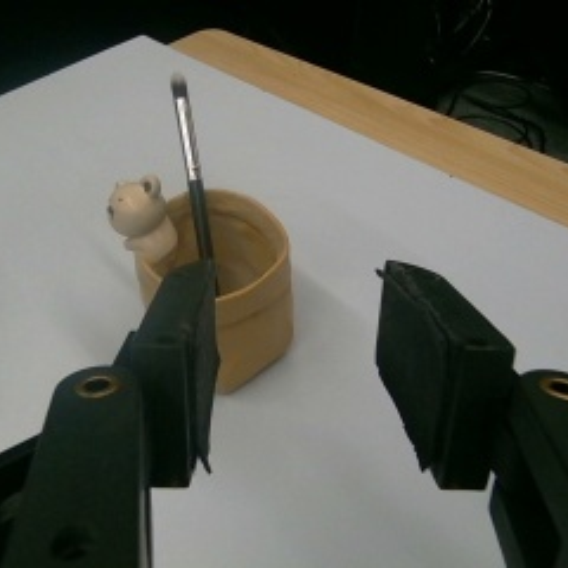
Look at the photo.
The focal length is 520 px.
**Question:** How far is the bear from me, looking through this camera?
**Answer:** 22.6 centimeters

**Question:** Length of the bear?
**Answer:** 3.8 centimeters

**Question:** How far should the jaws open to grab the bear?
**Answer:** 2.3 centimeters

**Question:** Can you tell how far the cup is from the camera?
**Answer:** 22.4 centimeters

